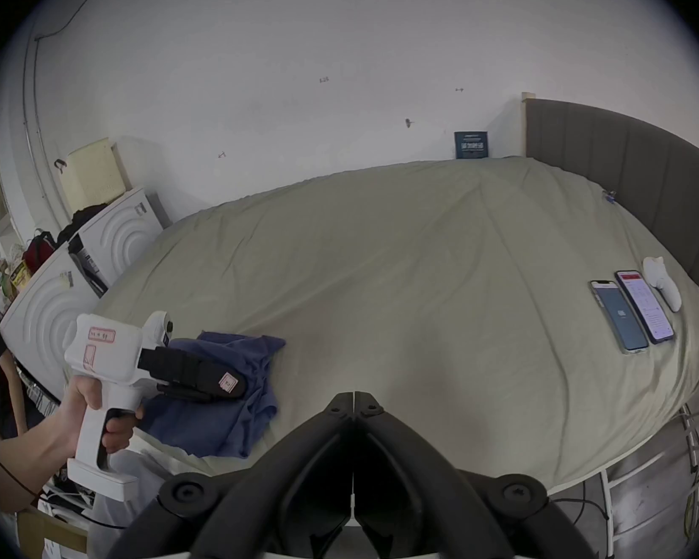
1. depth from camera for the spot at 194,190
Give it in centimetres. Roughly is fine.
124
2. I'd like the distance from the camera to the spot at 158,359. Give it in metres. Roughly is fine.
0.20
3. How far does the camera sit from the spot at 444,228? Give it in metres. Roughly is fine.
0.46
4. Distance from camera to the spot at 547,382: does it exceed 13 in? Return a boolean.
false
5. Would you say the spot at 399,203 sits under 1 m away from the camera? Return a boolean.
true
